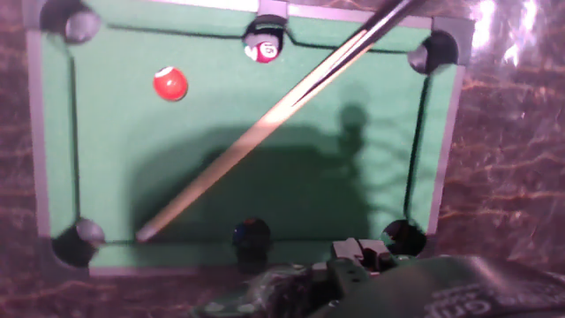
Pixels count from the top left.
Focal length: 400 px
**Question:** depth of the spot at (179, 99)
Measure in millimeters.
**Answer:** About 329 millimeters

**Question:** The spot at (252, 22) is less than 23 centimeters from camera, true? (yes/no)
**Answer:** No

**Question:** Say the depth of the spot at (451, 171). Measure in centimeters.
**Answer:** About 44.8 centimeters

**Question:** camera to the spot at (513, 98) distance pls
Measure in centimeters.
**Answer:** About 43.9 centimeters

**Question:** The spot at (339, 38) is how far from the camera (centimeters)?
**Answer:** About 32.5 centimeters

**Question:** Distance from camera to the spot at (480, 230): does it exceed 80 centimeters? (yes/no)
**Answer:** No

